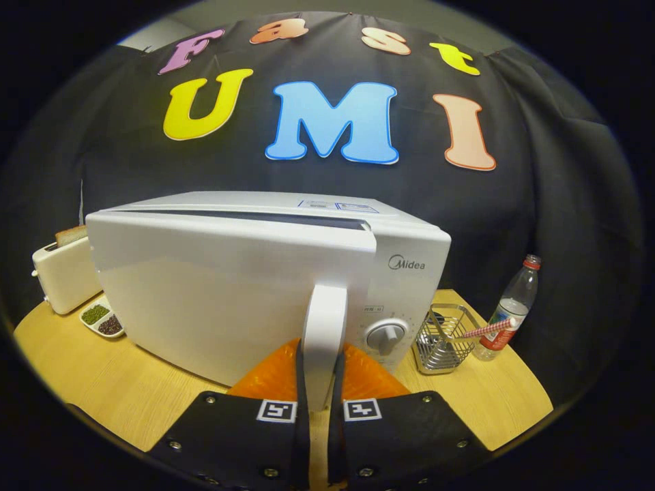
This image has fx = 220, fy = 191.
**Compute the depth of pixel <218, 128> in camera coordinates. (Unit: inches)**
19.9

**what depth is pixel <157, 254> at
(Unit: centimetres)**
13.5

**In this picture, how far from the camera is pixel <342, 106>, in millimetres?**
486

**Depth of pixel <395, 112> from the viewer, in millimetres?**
477

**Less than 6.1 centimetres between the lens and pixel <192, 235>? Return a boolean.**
false

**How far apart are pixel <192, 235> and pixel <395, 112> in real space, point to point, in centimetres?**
59.7

